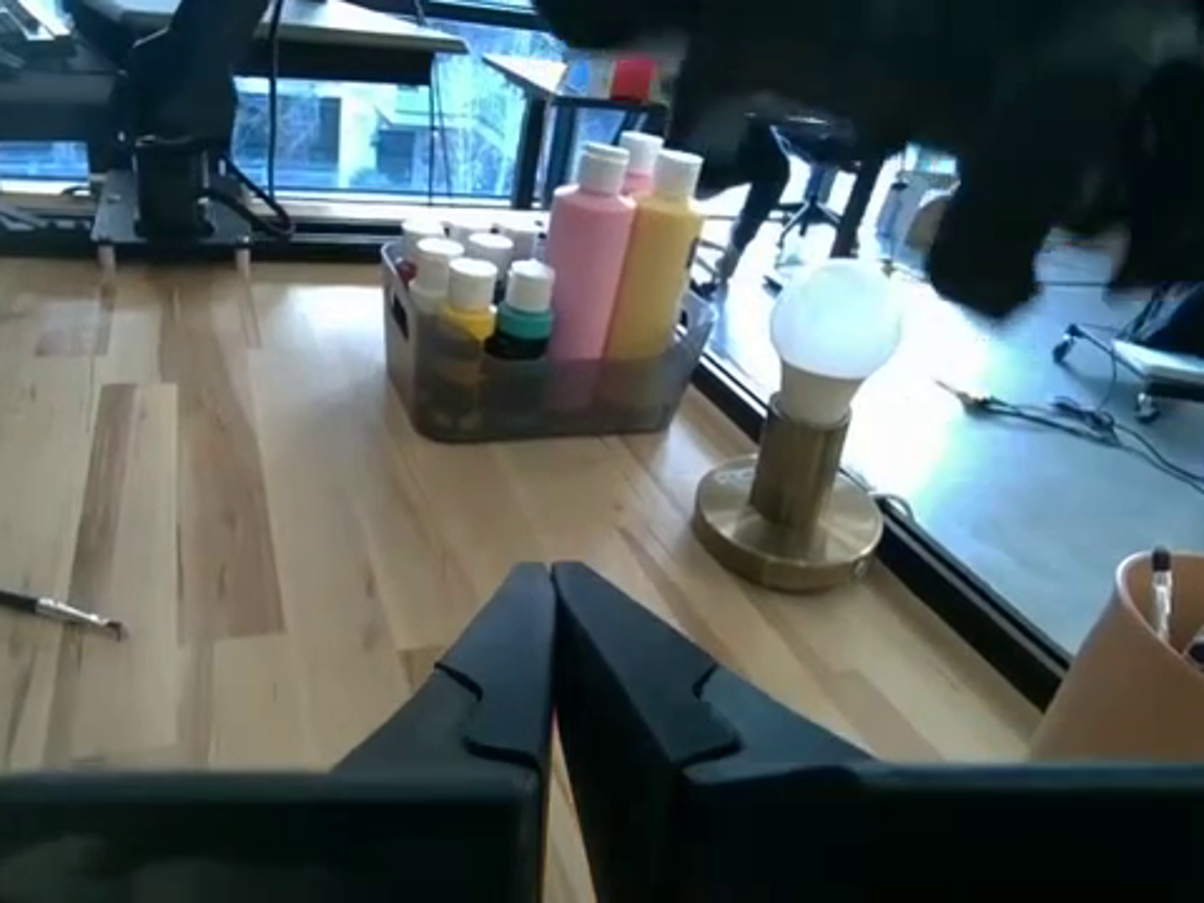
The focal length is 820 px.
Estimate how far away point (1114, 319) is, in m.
3.592
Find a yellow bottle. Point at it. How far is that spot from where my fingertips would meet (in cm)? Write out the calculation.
Where the fingertips would meet: at (563, 589), depth ≈ 10.9 cm
Yellow bottle: at (665, 227), depth ≈ 48.0 cm
Ahead = object depth − fingertip depth = 48.0 − 10.9 = 37.1 cm
Right of the fingertips ≈ 9.6 cm
Down from the fingertips ≈ -15.1 cm
Straight-line distance = √(ahead² + right² + down²) = √(37.1² + 9.6² + (-15.1)²) = 41.2 cm
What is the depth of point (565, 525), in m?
0.438
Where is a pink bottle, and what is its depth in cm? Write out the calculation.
Location: (588, 227)
Opposite edges: (568, 359), (604, 143)
Span in the image = √((604 − 568)² + (359 − 143)²) = 219 px
Real span ≈ 12.6 cm
Distance = focal length × real span ÷ span in the image = 820 × 12.6 ÷ 219 = 47.2 cm
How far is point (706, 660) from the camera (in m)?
0.076
